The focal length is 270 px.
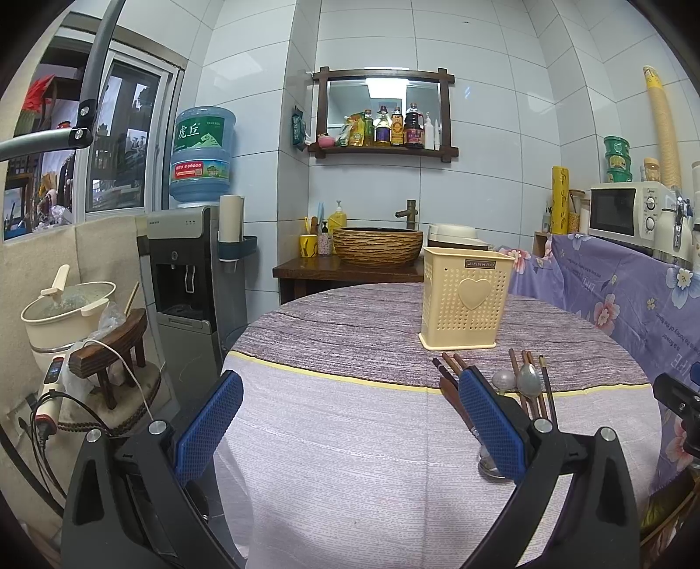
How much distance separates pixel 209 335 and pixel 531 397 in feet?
3.240

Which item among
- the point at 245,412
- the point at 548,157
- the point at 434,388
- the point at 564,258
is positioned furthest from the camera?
the point at 548,157

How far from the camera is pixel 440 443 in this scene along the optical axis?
225 mm

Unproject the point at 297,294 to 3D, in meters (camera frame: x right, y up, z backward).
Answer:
(-0.215, -0.003, -1.069)

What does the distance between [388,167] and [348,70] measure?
64.4cm

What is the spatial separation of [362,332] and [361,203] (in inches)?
41.23

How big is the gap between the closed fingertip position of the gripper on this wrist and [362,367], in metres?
0.248

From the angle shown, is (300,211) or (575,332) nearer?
(575,332)

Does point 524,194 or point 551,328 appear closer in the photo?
point 551,328

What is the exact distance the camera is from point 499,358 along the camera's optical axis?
37.6 centimetres

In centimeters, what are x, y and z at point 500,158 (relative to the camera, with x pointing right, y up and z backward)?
(82.5, 74.5, -117.1)

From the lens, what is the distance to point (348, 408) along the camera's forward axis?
0.927ft

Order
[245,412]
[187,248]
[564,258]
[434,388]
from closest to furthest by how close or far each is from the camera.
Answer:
[245,412] < [434,388] < [187,248] < [564,258]

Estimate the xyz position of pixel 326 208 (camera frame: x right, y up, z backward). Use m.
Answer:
(-0.130, 0.458, -1.399)

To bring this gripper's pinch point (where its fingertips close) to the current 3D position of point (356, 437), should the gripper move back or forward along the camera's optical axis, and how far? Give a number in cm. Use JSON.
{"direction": "forward", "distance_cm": 10.7}

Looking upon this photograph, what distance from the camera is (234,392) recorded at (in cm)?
9.5

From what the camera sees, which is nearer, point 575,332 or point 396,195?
point 575,332

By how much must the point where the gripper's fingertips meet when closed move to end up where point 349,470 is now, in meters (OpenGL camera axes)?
(-0.001, -0.119, -0.067)

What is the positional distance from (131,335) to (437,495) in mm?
545

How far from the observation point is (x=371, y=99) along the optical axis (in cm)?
120.1

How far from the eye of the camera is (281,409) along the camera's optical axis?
10.76 inches

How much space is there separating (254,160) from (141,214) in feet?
1.763

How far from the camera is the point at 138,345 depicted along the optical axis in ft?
1.484

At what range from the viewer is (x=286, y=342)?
43.3 centimetres

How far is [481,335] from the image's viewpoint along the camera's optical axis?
40.5 centimetres

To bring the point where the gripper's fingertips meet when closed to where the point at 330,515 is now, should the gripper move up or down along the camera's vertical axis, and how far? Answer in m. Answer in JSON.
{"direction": "down", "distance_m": 0.132}

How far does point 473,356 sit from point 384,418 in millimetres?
201
